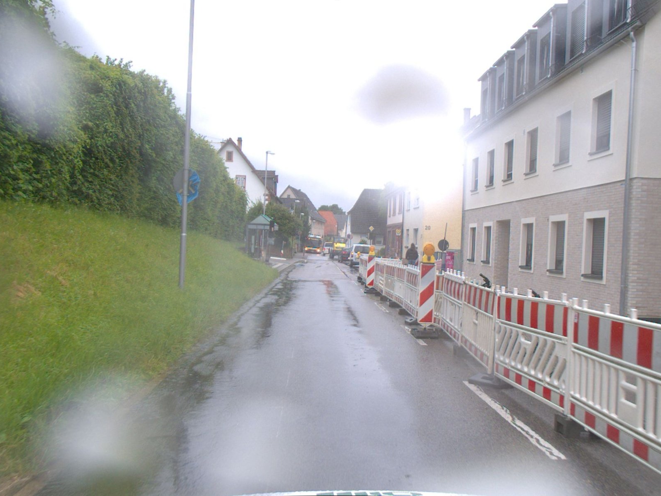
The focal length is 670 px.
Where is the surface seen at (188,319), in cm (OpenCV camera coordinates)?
(-232, 111, 1092)

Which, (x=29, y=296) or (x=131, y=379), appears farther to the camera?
(x=29, y=296)

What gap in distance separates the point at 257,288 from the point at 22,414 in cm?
1788

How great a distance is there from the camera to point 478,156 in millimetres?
28267

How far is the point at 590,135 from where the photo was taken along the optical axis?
16.7 m

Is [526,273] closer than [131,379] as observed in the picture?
No

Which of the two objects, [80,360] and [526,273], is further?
[526,273]

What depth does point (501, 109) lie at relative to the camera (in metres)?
26.6

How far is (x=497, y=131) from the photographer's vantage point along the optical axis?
25544 millimetres

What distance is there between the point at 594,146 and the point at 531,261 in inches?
230

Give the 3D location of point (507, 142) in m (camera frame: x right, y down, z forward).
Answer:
(6.42, -3.65, 24.15)

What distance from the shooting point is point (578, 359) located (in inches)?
223

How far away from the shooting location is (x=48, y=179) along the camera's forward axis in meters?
14.1

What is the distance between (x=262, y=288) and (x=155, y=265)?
324 inches

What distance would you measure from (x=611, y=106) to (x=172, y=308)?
36.7 feet

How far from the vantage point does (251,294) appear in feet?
66.2

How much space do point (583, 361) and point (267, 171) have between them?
69.4 metres

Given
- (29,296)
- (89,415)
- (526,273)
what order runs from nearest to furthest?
1. (89,415)
2. (29,296)
3. (526,273)

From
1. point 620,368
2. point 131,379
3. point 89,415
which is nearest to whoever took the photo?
point 620,368

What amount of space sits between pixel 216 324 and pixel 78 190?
248 inches

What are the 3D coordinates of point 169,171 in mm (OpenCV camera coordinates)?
(-5870, -2646, 24303)

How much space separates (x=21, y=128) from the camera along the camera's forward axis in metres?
11.9

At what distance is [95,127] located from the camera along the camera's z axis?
16584 millimetres
